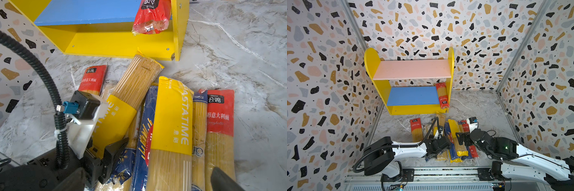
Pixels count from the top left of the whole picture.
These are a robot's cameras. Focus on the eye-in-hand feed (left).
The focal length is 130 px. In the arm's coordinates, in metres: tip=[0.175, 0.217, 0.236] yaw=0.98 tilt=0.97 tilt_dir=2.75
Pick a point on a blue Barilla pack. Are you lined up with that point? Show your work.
Blue Barilla pack: at (144, 126)
Where the gripper would land if lowered straight down: (170, 172)
Error right in the picture ≈ -0.052 m
Error up in the picture ≈ 0.085 m
Picture right, in the arm's axes = (cos(yaw), sin(yaw)) = (cos(0.98), sin(0.98)) = (0.557, 0.830)
Picture up, in the arm's axes = (-sin(yaw), cos(yaw)) = (-0.830, 0.557)
Move = error right · picture right + error up · picture up = -0.052 · (0.557, 0.830) + 0.085 · (-0.830, 0.557) = (-0.100, 0.004) m
Goal = tip + move = (0.175, 0.217) + (-0.100, 0.004) = (0.075, 0.221) m
Length of the move = √((-0.100)² + 0.004²) = 0.100 m
Lined up (within 0.02 m)? 0.100 ≥ 0.02, so no
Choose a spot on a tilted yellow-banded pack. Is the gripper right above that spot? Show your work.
Tilted yellow-banded pack: at (136, 77)
Where the gripper would land if lowered straight down: (170, 172)
Error right in the picture ≈ -0.067 m
Error up in the picture ≈ 0.195 m
Picture right, in the arm's axes = (cos(yaw), sin(yaw)) = (cos(0.98), sin(0.98)) = (0.557, 0.830)
Picture up, in the arm's axes = (-sin(yaw), cos(yaw)) = (-0.830, 0.557)
Move = error right · picture right + error up · picture up = -0.067 · (0.557, 0.830) + 0.195 · (-0.830, 0.557) = (-0.199, 0.053) m
Goal = tip + move = (0.175, 0.217) + (-0.199, 0.053) = (-0.024, 0.270) m
Length of the move = √((-0.199)² + 0.053²) = 0.206 m
Lined up (within 0.02 m)? 0.206 ≥ 0.02, so no
